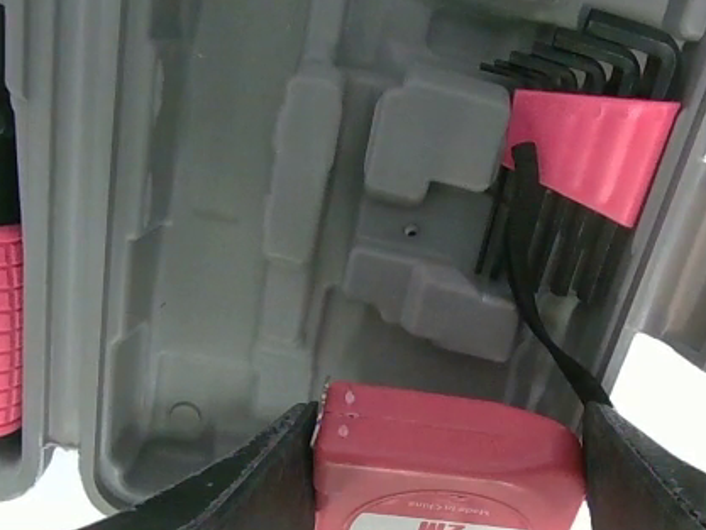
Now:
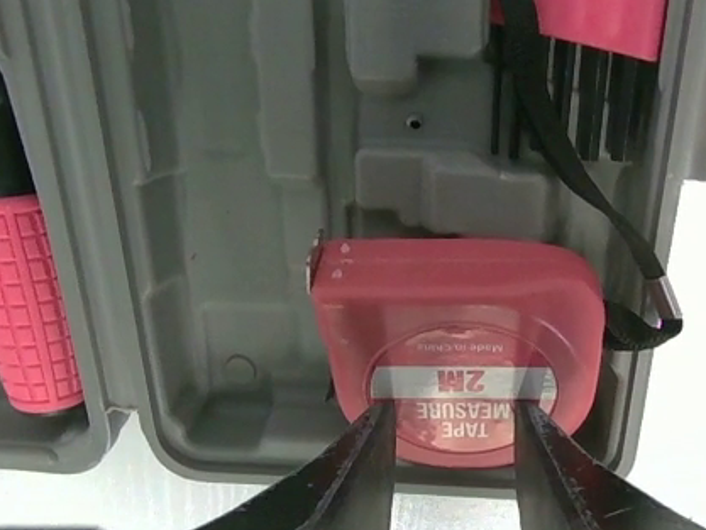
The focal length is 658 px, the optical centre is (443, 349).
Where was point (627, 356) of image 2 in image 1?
moved
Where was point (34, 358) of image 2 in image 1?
out of view
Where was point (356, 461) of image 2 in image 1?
on the gripper
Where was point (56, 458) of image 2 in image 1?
out of view
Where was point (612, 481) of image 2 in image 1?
on the gripper
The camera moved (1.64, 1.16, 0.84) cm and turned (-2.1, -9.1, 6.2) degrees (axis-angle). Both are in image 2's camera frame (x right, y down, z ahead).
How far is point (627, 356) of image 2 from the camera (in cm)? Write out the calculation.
Same point in image 1: it moved, so can't triangulate
Estimated depth ≈ 15.6 cm
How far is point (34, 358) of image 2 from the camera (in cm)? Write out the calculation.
Same point in image 1: out of view, so can't triangulate
Estimated depth ≈ 15.7 cm
